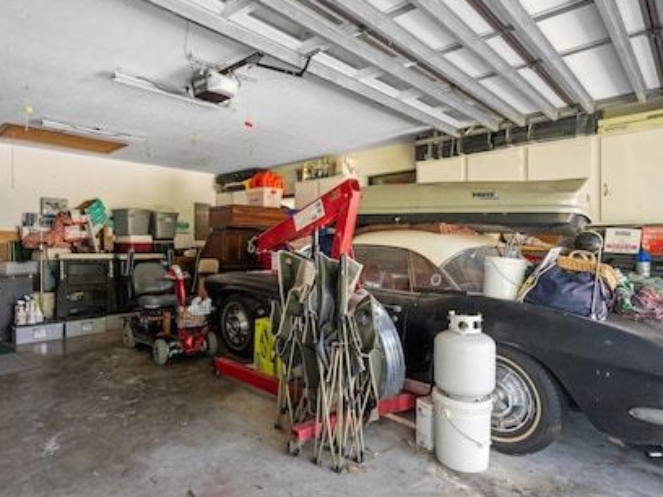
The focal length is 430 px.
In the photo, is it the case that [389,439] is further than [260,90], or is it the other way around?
[260,90]

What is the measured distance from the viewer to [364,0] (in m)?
2.56

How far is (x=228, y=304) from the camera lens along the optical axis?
15.0 feet

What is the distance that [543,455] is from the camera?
2.80 m

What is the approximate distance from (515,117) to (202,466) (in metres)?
4.65

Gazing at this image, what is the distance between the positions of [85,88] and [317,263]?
3039mm

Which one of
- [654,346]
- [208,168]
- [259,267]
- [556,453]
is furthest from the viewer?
[208,168]

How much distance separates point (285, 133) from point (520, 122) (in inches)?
112

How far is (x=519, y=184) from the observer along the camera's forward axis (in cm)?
346

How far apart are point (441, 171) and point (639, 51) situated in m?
2.52

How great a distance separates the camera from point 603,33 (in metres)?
3.20

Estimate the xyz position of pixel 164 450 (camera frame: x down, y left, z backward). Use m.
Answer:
(1.26, 1.05, -2.57)

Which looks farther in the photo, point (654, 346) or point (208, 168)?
point (208, 168)

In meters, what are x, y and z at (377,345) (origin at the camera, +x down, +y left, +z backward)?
(0.57, -0.26, -2.54)

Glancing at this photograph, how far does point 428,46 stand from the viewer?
3227mm

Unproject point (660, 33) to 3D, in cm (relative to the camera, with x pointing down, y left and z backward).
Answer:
(-149, -225, -319)

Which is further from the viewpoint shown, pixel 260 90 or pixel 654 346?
pixel 260 90

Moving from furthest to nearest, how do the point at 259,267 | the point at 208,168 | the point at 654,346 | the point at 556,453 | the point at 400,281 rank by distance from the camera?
the point at 208,168
the point at 259,267
the point at 400,281
the point at 556,453
the point at 654,346

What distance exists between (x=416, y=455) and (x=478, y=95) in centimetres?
322

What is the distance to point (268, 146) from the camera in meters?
6.35

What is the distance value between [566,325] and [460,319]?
571 mm

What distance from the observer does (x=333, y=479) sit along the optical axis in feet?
7.74

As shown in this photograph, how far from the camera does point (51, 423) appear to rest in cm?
288
